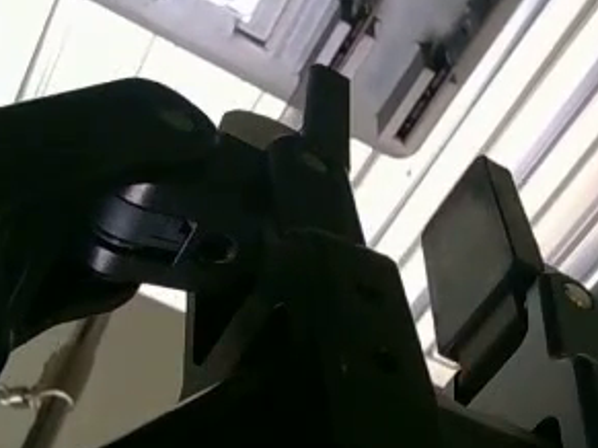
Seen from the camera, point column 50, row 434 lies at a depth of 20.4 in.
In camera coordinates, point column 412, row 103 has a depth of 11.9 in.
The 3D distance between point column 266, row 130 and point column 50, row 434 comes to 17.4 in.
